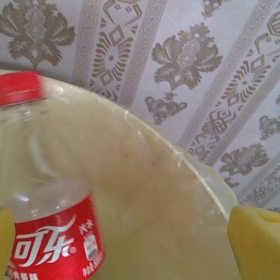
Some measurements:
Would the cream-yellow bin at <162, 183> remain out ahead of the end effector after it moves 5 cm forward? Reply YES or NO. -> YES
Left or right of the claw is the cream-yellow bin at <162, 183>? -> right
